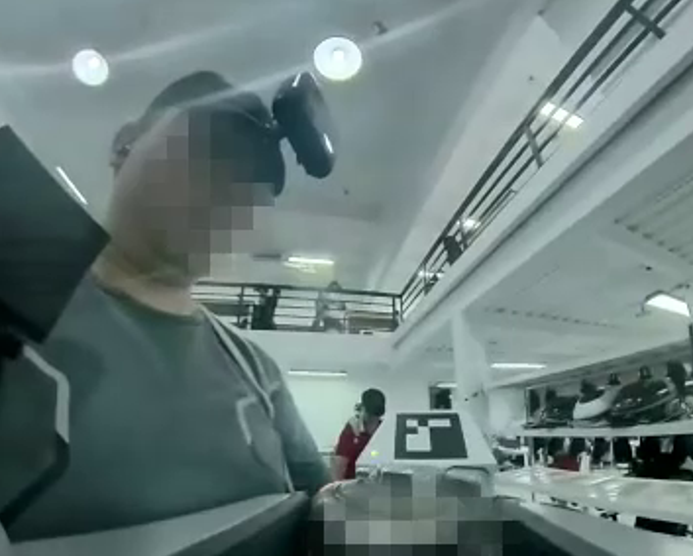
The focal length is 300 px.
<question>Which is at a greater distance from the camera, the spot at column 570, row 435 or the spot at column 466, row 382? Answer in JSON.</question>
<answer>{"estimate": "spot at column 466, row 382"}</answer>
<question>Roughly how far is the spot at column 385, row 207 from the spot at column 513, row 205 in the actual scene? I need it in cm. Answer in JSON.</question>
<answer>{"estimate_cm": 352}</answer>
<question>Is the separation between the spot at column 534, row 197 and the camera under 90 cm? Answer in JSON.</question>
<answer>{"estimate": false}</answer>
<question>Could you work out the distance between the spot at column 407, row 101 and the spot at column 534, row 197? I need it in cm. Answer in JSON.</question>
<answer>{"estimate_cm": 257}</answer>
